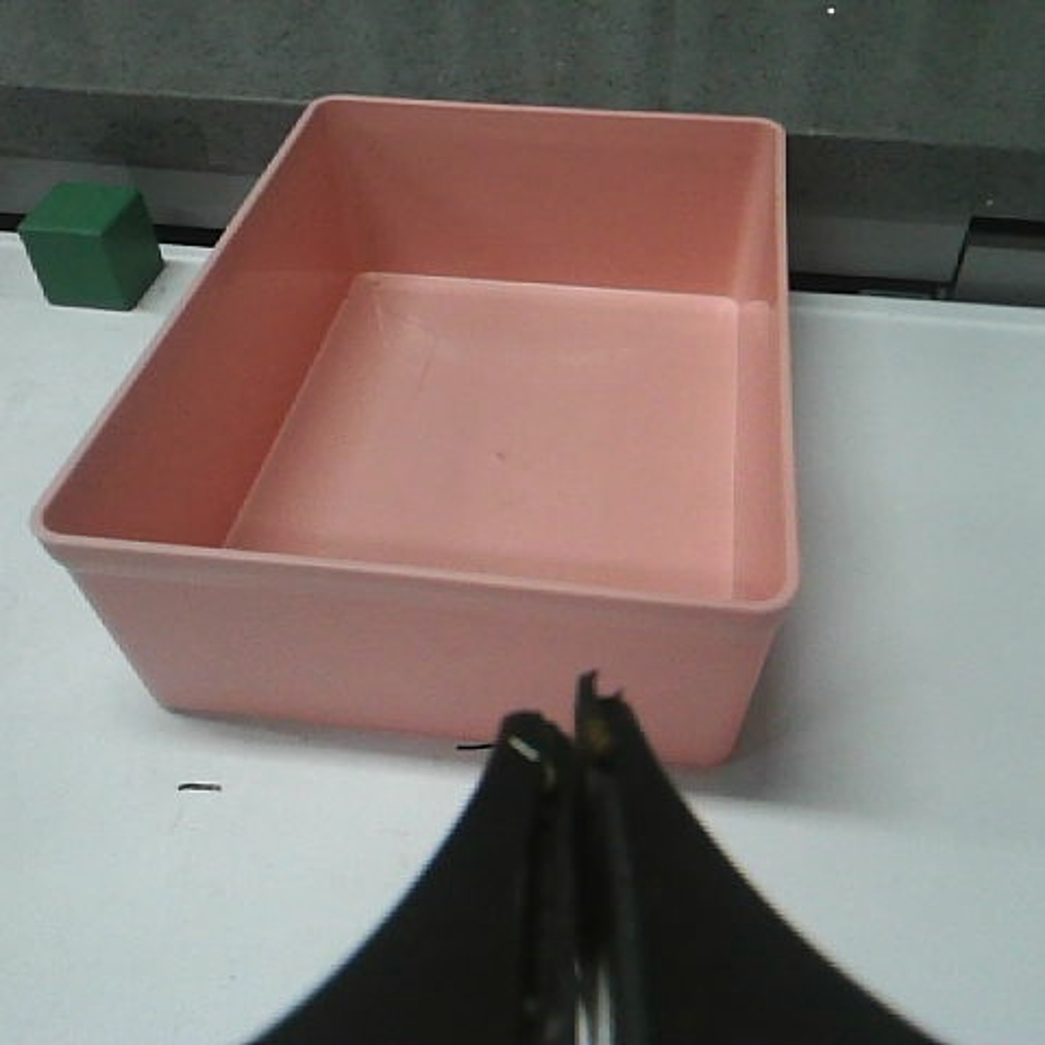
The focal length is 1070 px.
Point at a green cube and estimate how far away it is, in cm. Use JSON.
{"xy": [90, 234], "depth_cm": 56.0}
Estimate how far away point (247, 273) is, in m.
0.470
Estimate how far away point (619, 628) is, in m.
0.326
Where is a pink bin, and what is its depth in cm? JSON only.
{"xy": [443, 456], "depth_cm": 50.2}
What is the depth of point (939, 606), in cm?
44.2
